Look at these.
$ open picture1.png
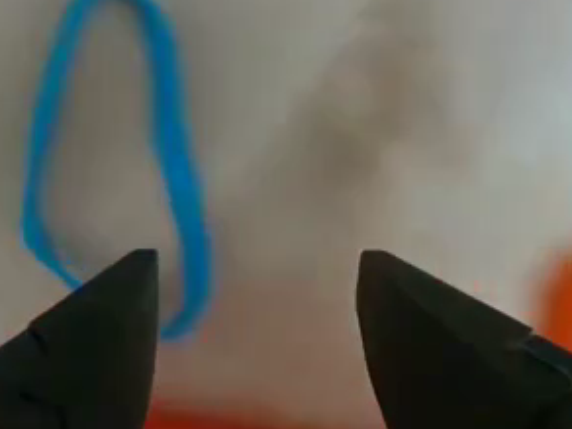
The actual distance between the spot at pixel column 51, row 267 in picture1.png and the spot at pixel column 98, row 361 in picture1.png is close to 7.1 cm.
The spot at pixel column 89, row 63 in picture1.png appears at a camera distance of 11.6 cm.
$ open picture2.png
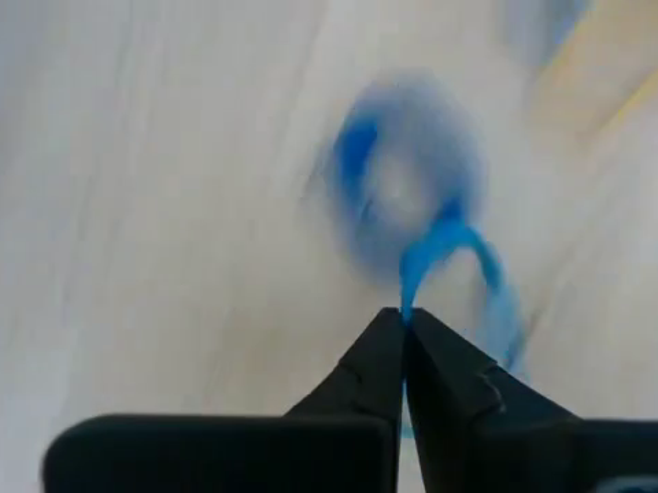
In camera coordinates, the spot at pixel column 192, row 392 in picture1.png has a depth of 15.5 cm.
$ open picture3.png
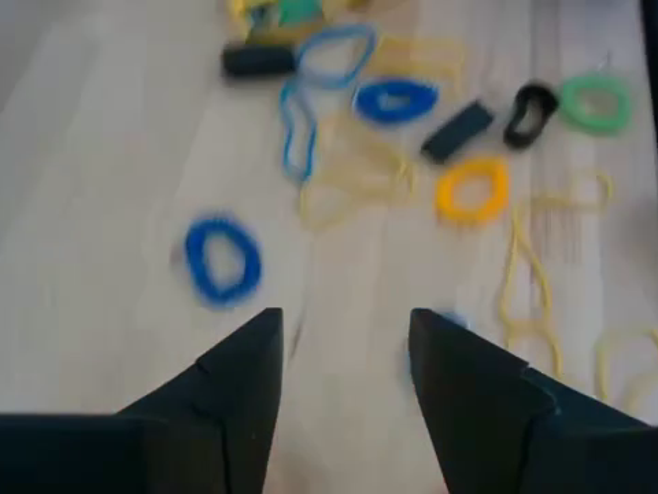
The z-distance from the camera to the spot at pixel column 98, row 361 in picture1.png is 6.6 cm.
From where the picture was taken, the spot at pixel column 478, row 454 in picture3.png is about 7.4 cm away.
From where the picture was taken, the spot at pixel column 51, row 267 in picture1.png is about 13.1 cm away.
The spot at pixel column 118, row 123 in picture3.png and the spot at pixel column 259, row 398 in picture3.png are 29.1 cm apart.
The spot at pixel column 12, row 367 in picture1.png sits 6.3 cm from the camera.
